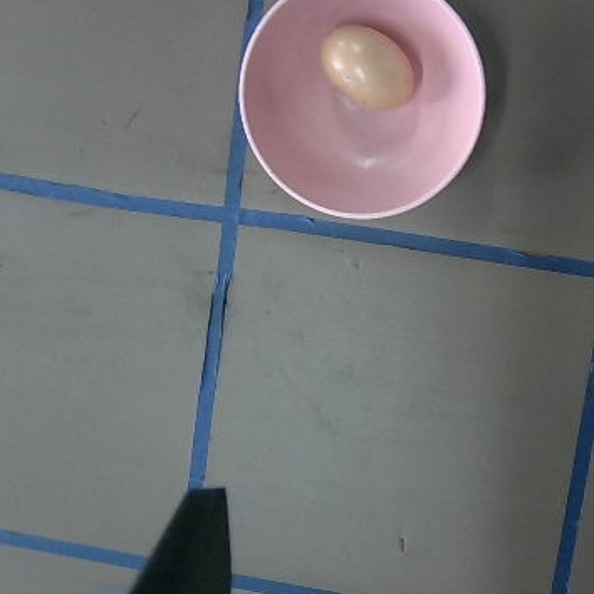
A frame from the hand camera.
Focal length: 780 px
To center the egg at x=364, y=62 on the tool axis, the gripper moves 0.033 meters to the left and 0.120 meters up.
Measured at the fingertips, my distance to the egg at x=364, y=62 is 0.325 meters.
